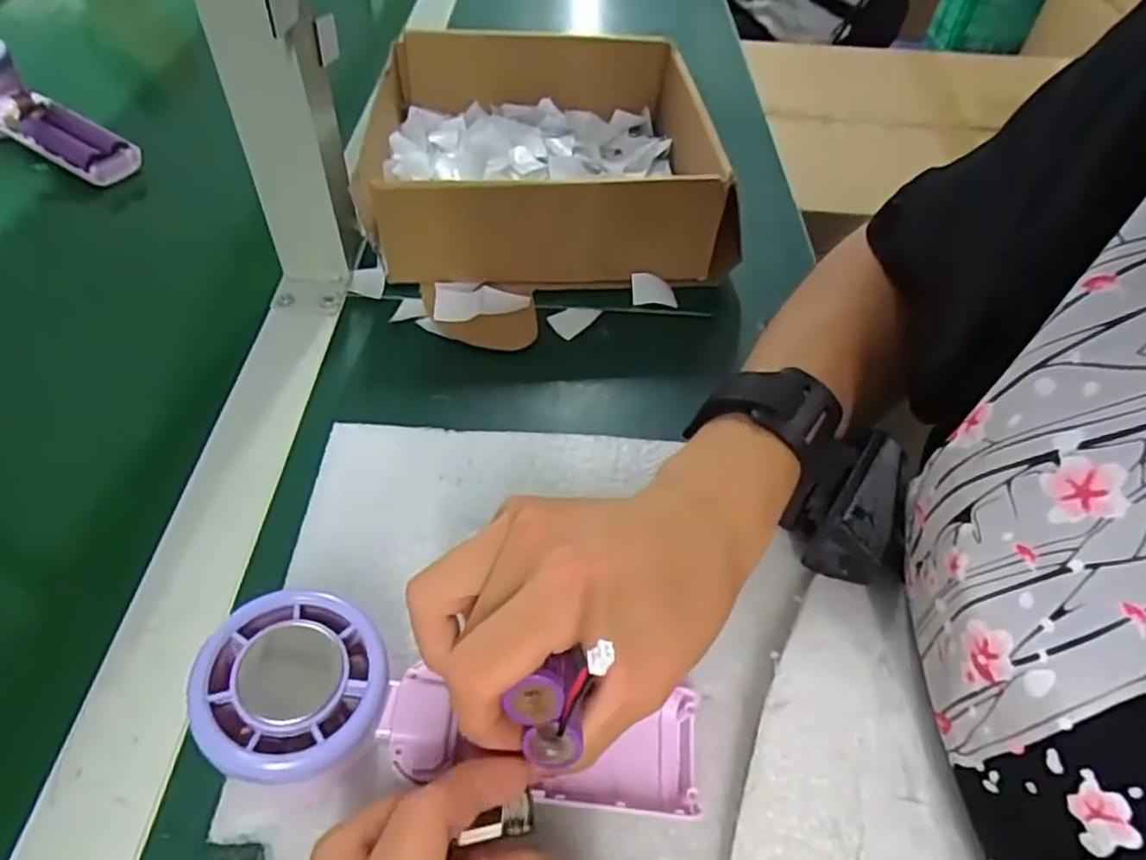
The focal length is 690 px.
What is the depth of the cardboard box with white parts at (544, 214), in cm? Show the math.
Edge pixels: (349, 182), (736, 197)
Real size: about 26.5 cm
Apparent size = sqrt((736 - 349)^2 + (197 - 182)^2) = 387 px
Depth = focal length * real size / apparent size = 690 * 26.5 / 387 = 47.2 cm
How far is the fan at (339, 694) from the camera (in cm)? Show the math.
Edge pixels: (187, 678), (696, 720)
Real size: about 16.9 cm
Apparent size = sqrt((696 - 187)^2 + (720 - 678)^2) = 511 px
Depth = focal length * real size / apparent size = 690 * 16.9 / 511 = 22.8 cm
